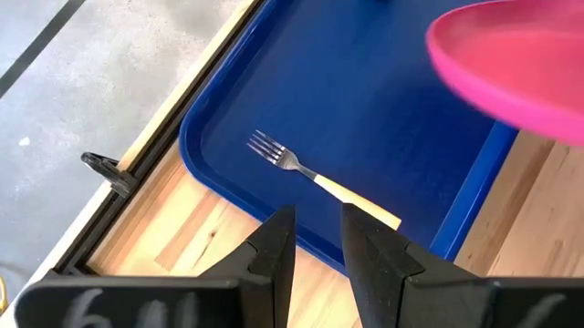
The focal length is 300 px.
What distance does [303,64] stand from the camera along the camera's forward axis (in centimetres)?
39.7

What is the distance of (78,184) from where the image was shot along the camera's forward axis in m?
1.253

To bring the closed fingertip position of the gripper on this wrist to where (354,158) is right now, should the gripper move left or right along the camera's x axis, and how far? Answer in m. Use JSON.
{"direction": "right", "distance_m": 0.065}

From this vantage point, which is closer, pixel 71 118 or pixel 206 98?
pixel 206 98

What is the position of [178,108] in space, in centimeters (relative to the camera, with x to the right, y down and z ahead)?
(-14.9, -7.4, 38.0)

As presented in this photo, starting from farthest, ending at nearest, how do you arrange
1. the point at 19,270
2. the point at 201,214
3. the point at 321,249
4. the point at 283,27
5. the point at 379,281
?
the point at 19,270, the point at 283,27, the point at 201,214, the point at 321,249, the point at 379,281

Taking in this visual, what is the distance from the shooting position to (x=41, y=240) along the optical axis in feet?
3.978

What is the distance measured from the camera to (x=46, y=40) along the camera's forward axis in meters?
1.396

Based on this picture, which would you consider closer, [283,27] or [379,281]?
[379,281]

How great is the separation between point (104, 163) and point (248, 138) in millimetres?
174

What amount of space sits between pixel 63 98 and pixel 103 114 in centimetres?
21.5

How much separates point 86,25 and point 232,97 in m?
1.488

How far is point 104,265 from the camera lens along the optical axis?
0.356 meters

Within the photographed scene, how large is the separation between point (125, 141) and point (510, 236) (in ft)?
4.530

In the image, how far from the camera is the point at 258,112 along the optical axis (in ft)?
1.263

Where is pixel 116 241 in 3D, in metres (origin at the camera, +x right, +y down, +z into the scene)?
(-0.220, 0.093, 0.362)

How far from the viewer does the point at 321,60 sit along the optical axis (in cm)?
39.8

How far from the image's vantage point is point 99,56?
1.369 m

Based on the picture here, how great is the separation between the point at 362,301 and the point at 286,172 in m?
0.287

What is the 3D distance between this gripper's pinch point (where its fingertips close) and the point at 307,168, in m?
0.259

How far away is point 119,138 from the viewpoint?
4.226 ft

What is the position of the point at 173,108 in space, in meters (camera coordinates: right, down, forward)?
(-0.153, -0.074, 0.376)

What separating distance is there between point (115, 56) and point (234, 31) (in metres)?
1.269

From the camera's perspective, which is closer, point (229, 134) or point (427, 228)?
point (427, 228)

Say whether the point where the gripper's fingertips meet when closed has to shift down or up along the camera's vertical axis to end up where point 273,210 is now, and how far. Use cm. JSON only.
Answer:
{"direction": "down", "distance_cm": 3.5}

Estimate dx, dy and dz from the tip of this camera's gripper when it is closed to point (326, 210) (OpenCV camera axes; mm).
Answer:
(28, 35, 247)

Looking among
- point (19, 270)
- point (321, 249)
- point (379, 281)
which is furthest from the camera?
point (19, 270)
